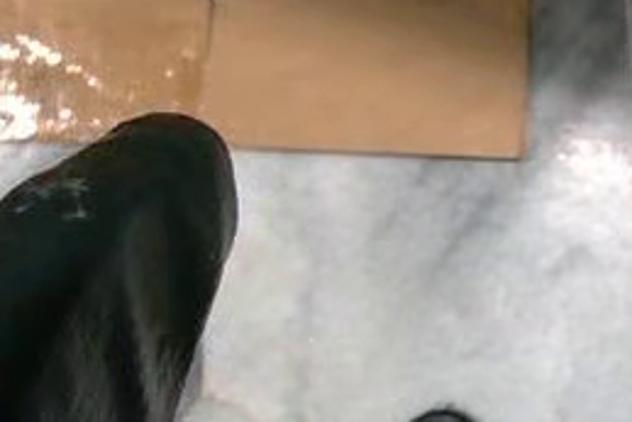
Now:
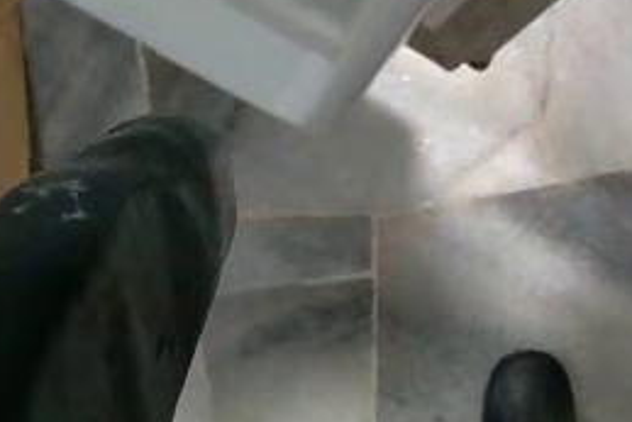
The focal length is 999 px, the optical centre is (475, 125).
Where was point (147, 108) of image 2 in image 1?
[630, 86]
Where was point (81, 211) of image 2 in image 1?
on the gripper
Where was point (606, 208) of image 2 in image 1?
out of view
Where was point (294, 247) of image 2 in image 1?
out of view
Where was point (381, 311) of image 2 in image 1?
out of view
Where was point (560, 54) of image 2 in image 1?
out of view
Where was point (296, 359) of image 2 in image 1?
out of view
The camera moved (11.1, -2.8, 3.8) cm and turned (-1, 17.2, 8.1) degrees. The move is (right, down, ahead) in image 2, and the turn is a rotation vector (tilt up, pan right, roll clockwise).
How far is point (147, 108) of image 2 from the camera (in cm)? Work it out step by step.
In image 1: (630, 86)
Lens distortion: small
Without the rotation = (630, 86) rotated by (1, -17.2, -8.1) degrees = (320, 68)
Parallax in x = 320 − 147 = 173 px
Pixels from centre = 320 − 475 = -155 px
Depth = (focal length × move right − pixels from centre × move ahead) ÷ parallax = (999 × 11.1 − (-155) × 3.8) ÷ 173 = (11088.9 − (-589)) ÷ 173 = 11677.9 ÷ 173 = 67.5 cm
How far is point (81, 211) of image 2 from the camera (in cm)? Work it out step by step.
In image 1: it moves with the camera, so can't triangulate
Depth ≈ 7.3 cm
